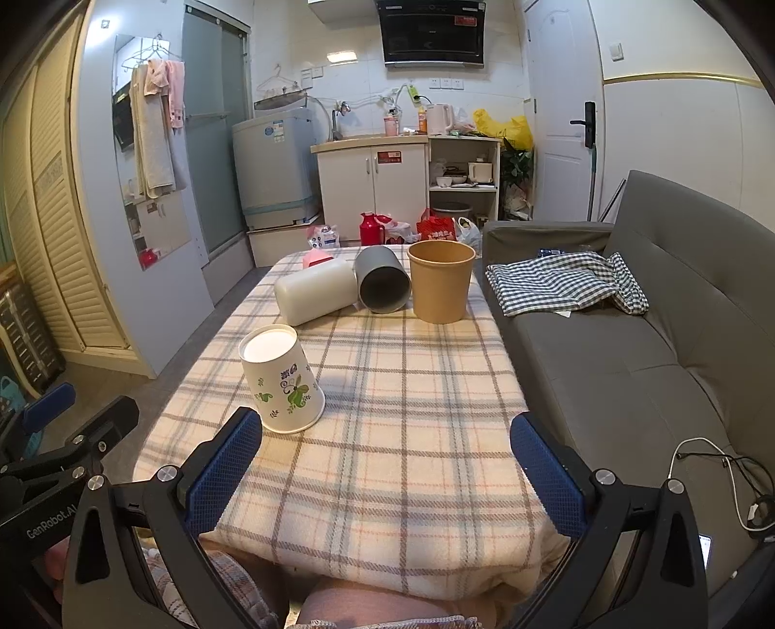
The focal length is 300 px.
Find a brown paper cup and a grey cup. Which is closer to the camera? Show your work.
Brown paper cup: at (442, 265), depth ~ 33.3 cm
Grey cup: at (383, 280), depth ~ 44.9 cm
Compare the depths: 33.3 < 44.9
Closer: brown paper cup
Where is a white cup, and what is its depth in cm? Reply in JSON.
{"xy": [289, 400], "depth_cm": 23.7}
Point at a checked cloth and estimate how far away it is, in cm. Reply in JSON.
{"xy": [407, 492], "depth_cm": 20.0}
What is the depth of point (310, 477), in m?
0.213
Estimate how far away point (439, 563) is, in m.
0.149
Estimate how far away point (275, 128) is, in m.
1.468
